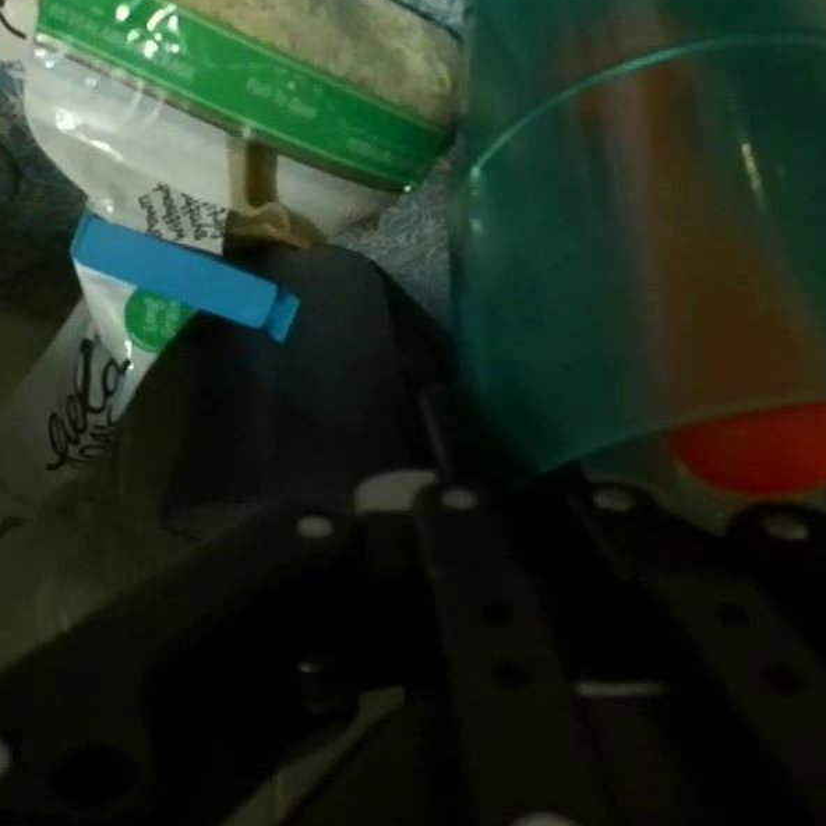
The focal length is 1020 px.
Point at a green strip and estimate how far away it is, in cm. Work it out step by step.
Pixel: (232, 78)
Endpoints: (215, 119), (253, 39)
Size in pixels = √((253 − 215)² + (119 − 39)²) = 89 px
True size ≈ 1.9 cm
Depth = focal length × true size ÷ size in pixels = 1020 × 1.9 ÷ 89 = 21.8 cm
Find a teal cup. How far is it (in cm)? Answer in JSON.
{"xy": [754, 336], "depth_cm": 12.6}
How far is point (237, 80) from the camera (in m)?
0.227
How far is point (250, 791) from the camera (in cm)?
11.1
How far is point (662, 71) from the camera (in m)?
0.148
